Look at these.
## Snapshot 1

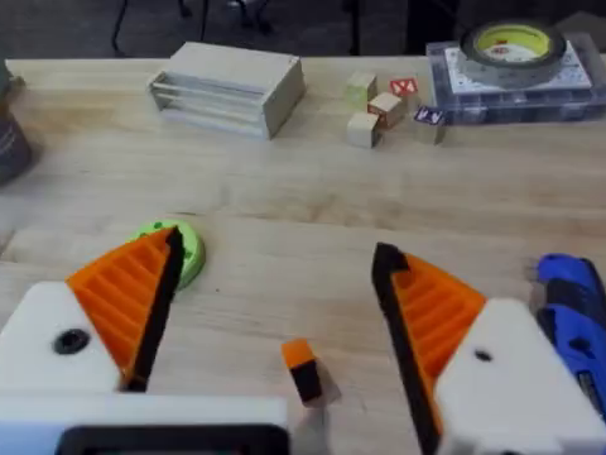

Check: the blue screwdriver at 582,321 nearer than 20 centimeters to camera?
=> No
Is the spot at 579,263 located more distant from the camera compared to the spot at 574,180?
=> No
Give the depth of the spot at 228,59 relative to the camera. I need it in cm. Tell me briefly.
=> It's 61.7 centimeters away.
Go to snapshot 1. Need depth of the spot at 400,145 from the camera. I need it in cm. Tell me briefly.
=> Approximately 55.4 centimeters.
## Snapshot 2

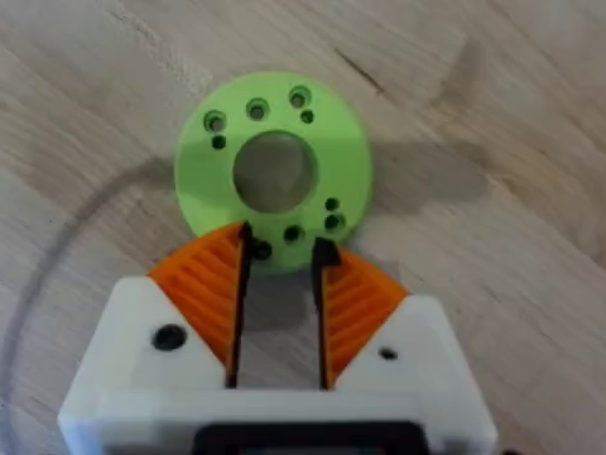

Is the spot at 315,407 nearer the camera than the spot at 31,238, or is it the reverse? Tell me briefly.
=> The spot at 315,407, I think.
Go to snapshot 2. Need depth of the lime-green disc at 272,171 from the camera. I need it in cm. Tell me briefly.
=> Estimated at 21.6 centimeters.
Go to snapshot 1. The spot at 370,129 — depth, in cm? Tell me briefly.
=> Its depth is about 53.4 centimeters.
